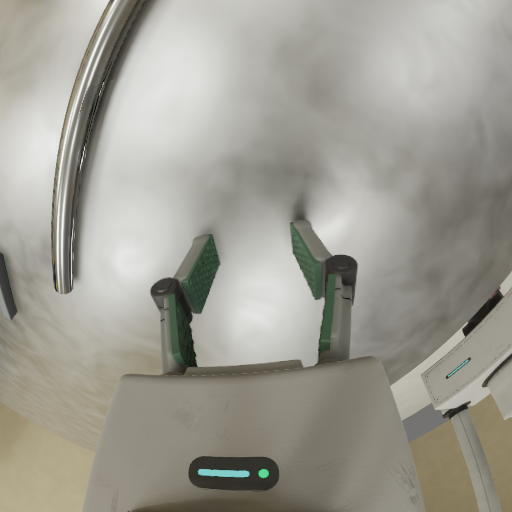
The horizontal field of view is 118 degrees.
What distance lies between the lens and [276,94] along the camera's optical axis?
4.56 inches

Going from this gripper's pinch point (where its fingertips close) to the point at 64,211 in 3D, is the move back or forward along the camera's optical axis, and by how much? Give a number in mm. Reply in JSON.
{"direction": "back", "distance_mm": 27}

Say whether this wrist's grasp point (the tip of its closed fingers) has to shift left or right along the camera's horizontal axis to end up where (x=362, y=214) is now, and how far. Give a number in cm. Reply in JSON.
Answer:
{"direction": "right", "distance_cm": 7.3}

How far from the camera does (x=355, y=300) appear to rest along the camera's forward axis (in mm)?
198

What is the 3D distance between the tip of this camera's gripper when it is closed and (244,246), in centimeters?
1.2

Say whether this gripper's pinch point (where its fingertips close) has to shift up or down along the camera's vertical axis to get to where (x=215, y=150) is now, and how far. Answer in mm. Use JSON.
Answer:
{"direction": "up", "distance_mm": 57}

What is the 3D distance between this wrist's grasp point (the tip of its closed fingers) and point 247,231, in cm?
1.4

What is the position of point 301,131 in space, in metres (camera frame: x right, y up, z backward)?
(0.026, 0.070, -0.127)

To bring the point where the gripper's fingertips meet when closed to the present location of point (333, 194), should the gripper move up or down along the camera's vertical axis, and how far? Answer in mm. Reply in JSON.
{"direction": "up", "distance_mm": 35}

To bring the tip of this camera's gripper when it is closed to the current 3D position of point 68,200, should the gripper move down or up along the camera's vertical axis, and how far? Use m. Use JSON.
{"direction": "up", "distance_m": 0.033}

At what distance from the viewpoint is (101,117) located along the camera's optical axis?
4.59 inches

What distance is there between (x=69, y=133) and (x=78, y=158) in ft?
0.059

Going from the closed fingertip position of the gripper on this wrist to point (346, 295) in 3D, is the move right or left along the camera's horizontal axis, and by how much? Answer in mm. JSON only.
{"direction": "right", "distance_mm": 41}

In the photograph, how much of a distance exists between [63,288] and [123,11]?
0.206m

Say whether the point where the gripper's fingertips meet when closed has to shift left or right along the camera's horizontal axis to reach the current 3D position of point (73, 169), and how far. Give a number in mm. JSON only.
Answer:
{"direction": "left", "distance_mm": 111}

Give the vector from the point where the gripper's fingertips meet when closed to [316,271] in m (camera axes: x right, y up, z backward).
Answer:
(0.031, -0.011, 0.040)

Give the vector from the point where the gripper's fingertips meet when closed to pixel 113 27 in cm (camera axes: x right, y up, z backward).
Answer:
(-7.2, 11.5, 8.4)

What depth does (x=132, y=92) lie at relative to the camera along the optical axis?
0.111 m

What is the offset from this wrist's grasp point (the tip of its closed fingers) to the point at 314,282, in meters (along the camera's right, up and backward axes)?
(0.031, -0.016, 0.036)
